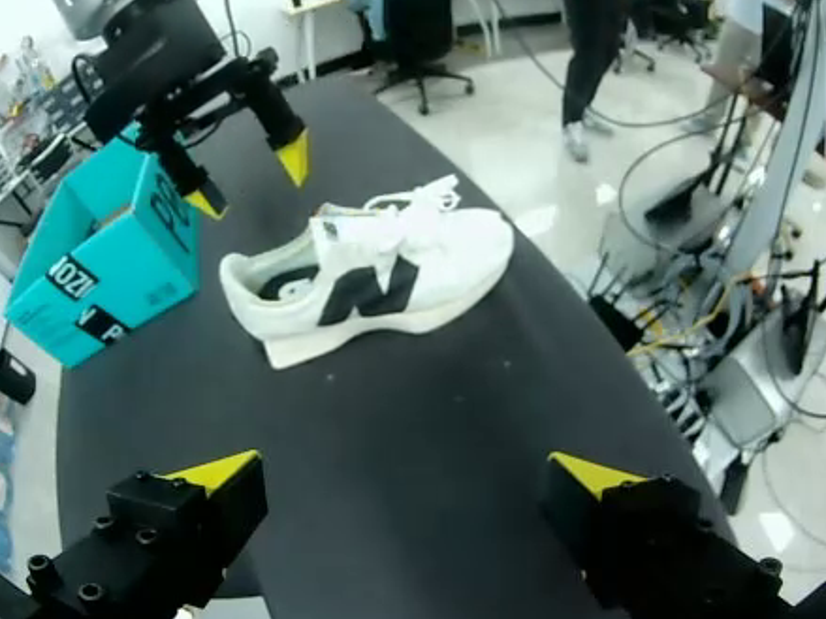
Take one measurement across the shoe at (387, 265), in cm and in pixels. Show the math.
Physical size ≈ 28.3 cm
Edge pixels: (230, 305), (512, 235)
Apparent size = sqrt((512 - 230)^2 + (305 - 235)^2) = 291 px
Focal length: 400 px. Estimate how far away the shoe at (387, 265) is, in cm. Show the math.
Depth = focal length * physical size / apparent size = 400 * 28.3 / 291 = 38.9 cm
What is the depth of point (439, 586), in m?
0.256
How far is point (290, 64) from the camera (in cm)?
263.5
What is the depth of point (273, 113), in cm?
23.9
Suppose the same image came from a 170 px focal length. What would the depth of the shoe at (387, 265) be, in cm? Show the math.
Depth = focal length * physical size / apparent size = 170 * 28.3 / 291 = 16.5 cm
